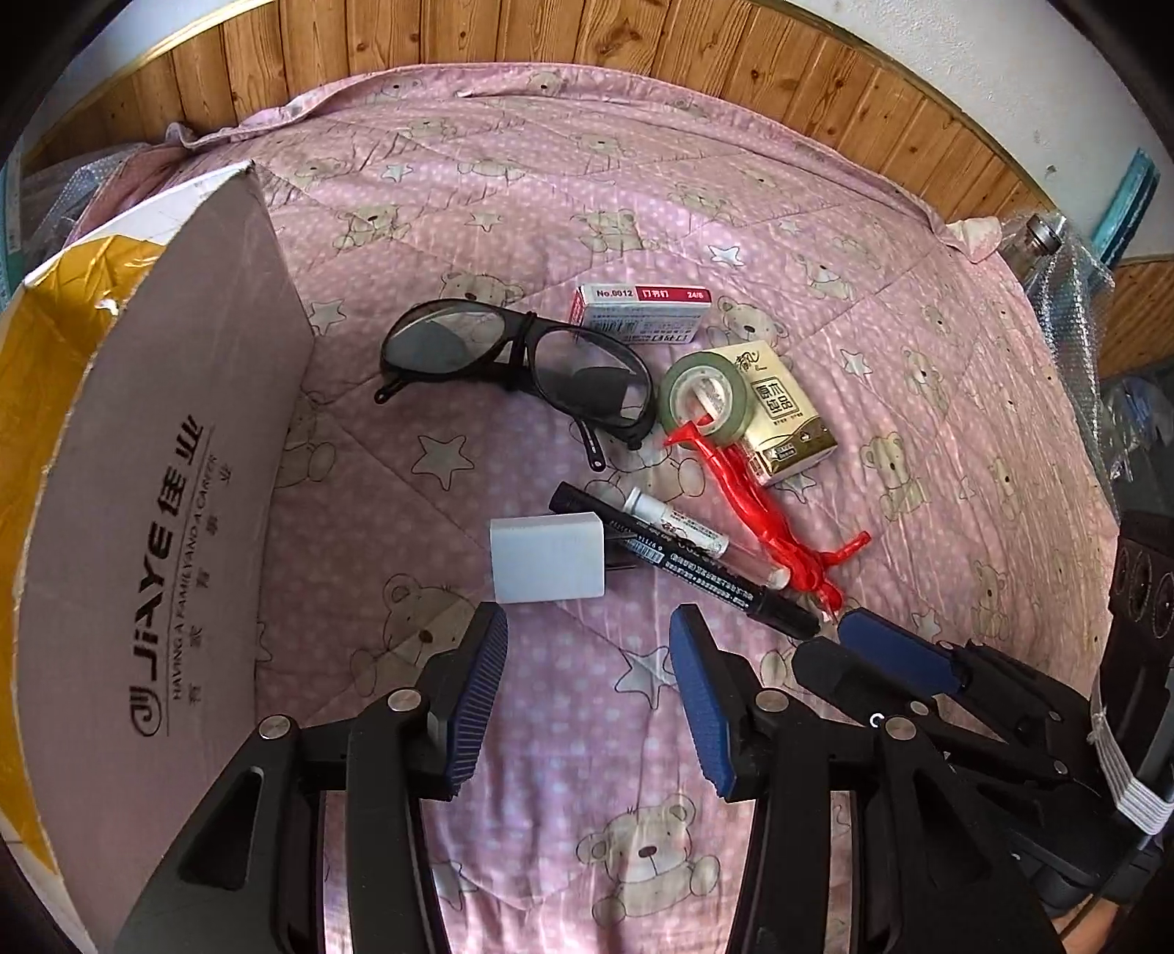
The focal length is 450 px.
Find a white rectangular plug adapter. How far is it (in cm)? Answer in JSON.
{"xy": [547, 560], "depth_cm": 16.6}
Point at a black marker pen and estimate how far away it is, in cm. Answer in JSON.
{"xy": [683, 566], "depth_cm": 18.6}
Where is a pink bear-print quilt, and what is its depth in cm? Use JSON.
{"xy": [734, 184], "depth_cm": 35.7}
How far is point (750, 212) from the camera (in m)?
0.337
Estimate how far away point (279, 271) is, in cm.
15.4
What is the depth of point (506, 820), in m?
0.141
